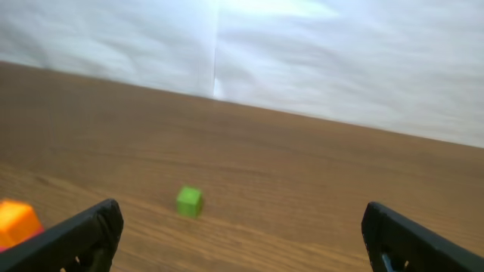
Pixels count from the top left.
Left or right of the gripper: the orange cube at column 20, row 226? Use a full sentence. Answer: Compared with the jaws, the orange cube at column 20, row 226 is off to the left.
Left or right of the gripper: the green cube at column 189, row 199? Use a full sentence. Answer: Compared with the jaws, the green cube at column 189, row 199 is off to the left.
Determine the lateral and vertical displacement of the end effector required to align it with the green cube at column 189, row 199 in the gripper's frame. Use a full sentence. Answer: The in-plane displacement from the gripper axis to the green cube at column 189, row 199 amounts to 0.072 m left and 0.153 m down.
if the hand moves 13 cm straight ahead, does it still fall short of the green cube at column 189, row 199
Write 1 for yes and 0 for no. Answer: 1
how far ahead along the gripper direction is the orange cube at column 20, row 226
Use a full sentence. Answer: The along-axis distance from the fingertips to the orange cube at column 20, row 226 works out to 0.080 m.
